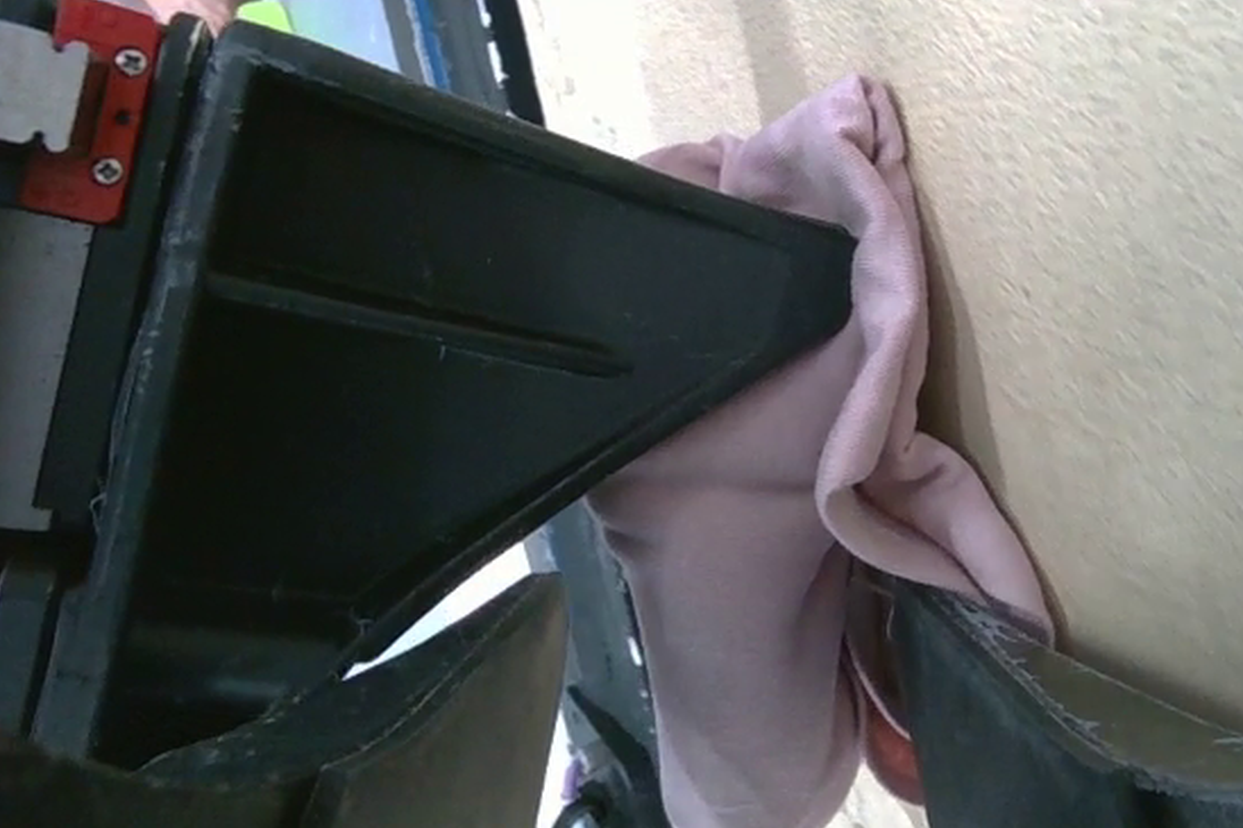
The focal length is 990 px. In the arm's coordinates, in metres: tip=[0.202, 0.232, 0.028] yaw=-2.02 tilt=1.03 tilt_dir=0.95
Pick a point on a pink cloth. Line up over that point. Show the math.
Pink cloth: at (799, 482)
Where the gripper would land: (726, 588)
Offset right in the image: about 0.006 m
Offset up in the image: about 0.022 m
Image right, in the arm's axes = (cos(yaw), sin(yaw)) = (cos(-2.02), sin(-2.02)) = (-0.434, -0.901)
Image up, in the arm's axes = (-sin(yaw), cos(yaw)) = (0.901, -0.434)
Move = offset right * image right + offset up * image up = 0.006 * (-0.434, -0.901) + 0.022 * (0.901, -0.434) = (0.017, -0.015) m
Target = tip + move = (0.202, 0.232) + (0.017, -0.015) = (0.219, 0.217) m
Length of the move = sqrt(0.017^2 + (-0.015)^2) = 0.023 m
Lined up already (within 0.02 m)? 0.023 >= 0.02, so no
